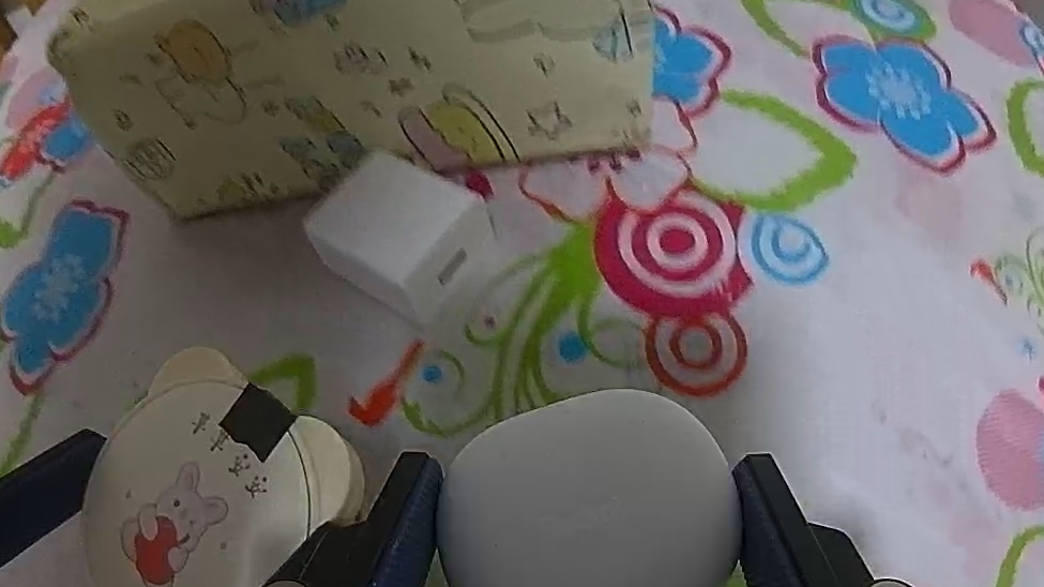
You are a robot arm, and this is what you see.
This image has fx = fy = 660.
### Is the white box near [404, 232] small enough across to fit a 1 inch opening? Yes or no?
no

### Looking at this photo, what's the depth of the white box near [404, 232]? In inches, please. Digits only.
7.5

